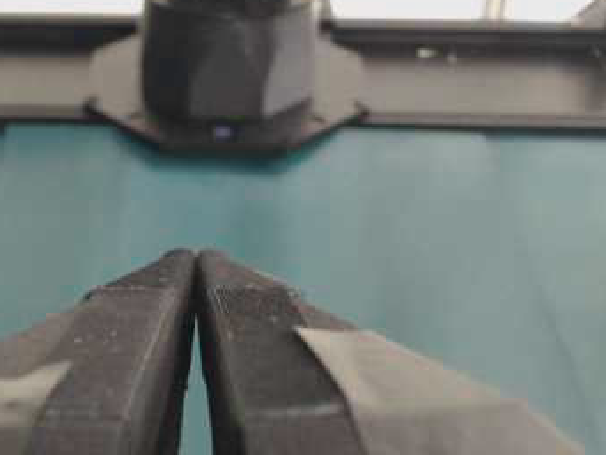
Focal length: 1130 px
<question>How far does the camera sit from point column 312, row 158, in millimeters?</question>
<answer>Approximately 765 mm.</answer>
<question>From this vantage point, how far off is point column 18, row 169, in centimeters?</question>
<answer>Roughly 72.5 cm from the viewpoint.</answer>
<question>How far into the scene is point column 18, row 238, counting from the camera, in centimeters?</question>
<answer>Maybe 65.0 cm.</answer>
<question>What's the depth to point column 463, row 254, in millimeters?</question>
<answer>About 674 mm from the camera.</answer>
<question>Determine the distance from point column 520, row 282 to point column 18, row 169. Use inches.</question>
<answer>That's roughly 12.8 in.</answer>
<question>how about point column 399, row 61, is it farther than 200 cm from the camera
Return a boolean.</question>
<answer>false</answer>
